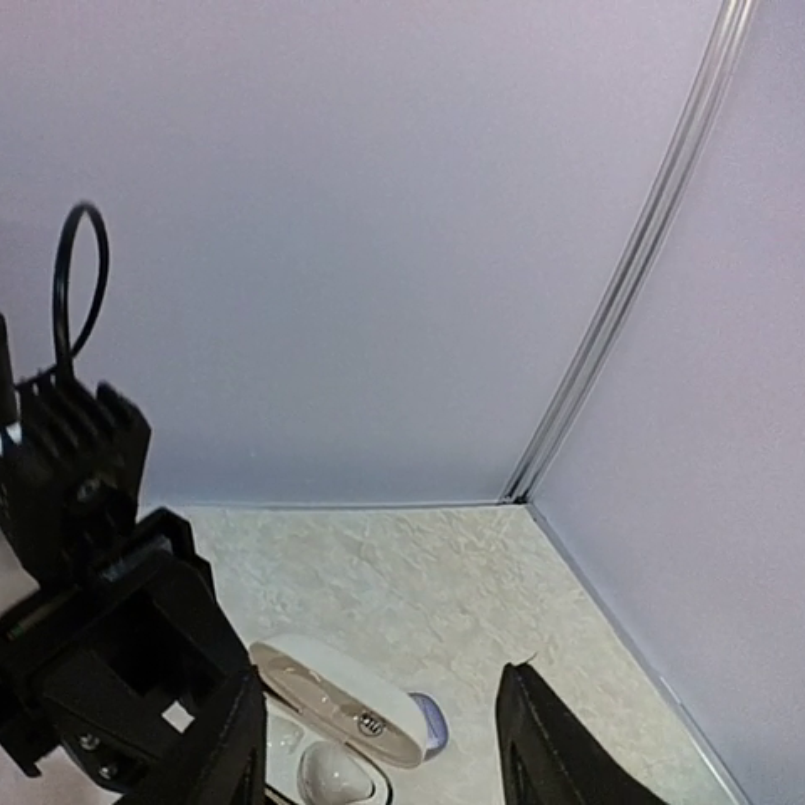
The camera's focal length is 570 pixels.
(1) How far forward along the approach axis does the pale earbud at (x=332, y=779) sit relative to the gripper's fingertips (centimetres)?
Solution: 0.6
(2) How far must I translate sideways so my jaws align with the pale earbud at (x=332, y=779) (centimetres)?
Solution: left 1.1
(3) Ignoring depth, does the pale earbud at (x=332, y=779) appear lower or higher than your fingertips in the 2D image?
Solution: lower
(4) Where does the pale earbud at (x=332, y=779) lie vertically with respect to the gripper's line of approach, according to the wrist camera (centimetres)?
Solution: down 4.5
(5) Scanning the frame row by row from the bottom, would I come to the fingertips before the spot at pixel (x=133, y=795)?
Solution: no
